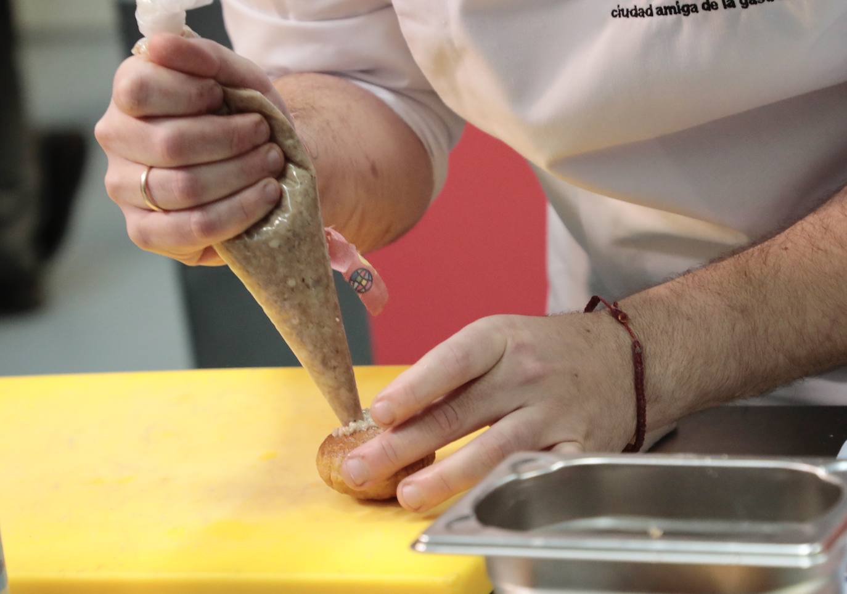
What's the overall length of the red string bracelet, in millimetres? Digits only. Answer: 71
How far off is the bread roll near (347, 446) from the red string bracelet near (636, 368), in millimetres? Digits only. Answer: 146
